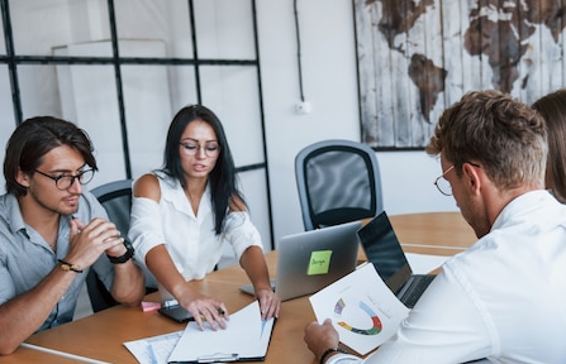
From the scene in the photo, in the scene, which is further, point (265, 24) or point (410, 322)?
point (265, 24)

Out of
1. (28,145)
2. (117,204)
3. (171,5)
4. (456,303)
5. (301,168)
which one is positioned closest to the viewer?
(456,303)

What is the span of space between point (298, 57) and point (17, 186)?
3054 mm

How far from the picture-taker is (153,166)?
13.2 feet

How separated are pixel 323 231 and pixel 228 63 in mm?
2899

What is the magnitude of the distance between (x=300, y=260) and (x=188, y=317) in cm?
37

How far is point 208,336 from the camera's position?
1697 millimetres

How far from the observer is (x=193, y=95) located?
436 centimetres

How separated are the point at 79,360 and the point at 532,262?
1.13 metres

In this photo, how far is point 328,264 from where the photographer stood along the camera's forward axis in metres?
2.02

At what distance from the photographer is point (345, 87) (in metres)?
4.53

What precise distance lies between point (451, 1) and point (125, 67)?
202cm

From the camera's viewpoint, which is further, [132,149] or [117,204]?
[132,149]

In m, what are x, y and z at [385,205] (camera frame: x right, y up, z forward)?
(0.71, -0.16, 4.46)

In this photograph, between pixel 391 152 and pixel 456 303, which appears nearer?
pixel 456 303

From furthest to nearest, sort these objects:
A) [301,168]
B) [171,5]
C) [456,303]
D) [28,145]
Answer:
[171,5], [301,168], [28,145], [456,303]

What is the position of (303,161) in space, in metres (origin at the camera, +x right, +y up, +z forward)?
(0.10, 0.11, 3.30)

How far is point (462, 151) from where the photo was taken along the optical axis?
1193mm

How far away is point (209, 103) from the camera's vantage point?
449cm

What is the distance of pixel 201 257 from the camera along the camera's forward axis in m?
2.42

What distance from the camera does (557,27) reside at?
146 inches

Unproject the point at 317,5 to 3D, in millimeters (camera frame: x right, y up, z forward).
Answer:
(241, 1233, 4557)

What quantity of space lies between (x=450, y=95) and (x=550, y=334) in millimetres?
3230
